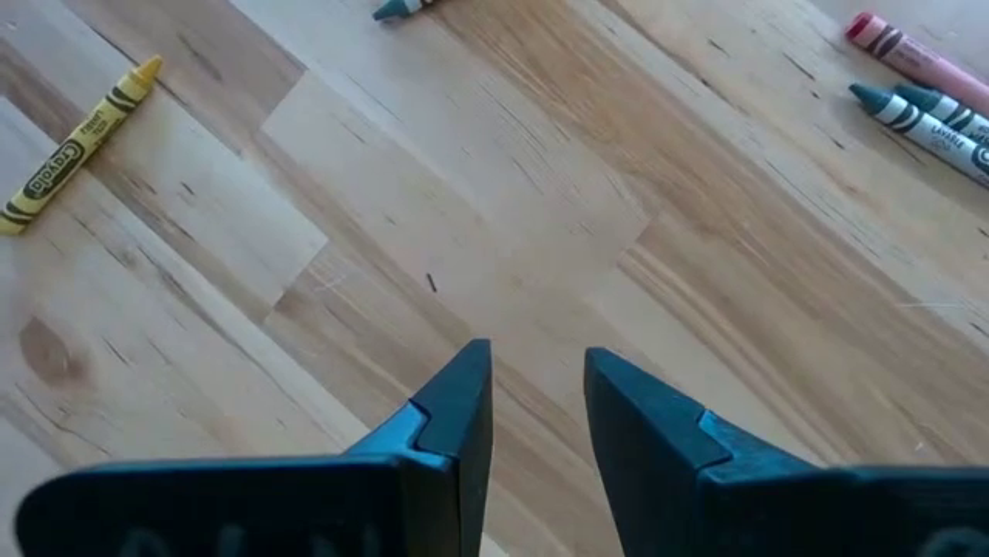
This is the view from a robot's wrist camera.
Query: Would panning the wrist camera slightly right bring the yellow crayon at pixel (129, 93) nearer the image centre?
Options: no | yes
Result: no
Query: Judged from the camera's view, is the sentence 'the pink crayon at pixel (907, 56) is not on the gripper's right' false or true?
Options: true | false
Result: false
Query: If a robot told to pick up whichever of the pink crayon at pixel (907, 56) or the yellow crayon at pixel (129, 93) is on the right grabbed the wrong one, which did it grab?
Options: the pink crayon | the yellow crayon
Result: the yellow crayon
